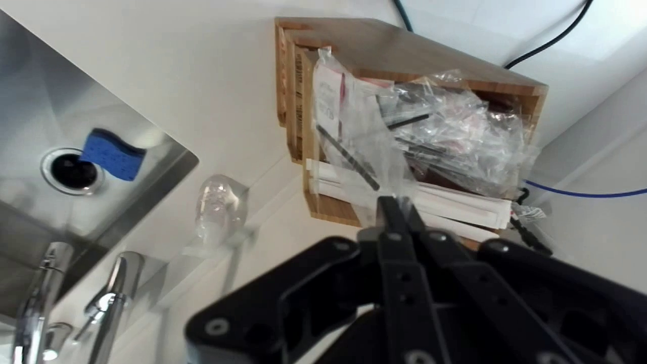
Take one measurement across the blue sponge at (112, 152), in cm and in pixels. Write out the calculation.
Physical size ≈ 7.6 cm
Endpoints: (105, 169), (120, 138)
Size in pixels = √((120 - 105)² + (169 - 138)²) = 34 px
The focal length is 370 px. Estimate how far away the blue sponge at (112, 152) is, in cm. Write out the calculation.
Distance from the camera = focal length × physical size / size in pixels = 370 × 7.6 / 34 = 82.7 cm
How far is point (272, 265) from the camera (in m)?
0.58
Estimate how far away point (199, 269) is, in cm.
70.9
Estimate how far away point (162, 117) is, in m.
0.64
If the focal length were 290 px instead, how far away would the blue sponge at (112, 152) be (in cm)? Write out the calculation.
Distance from the camera = focal length × physical size / size in pixels = 290 × 7.6 / 34 = 64.8 cm
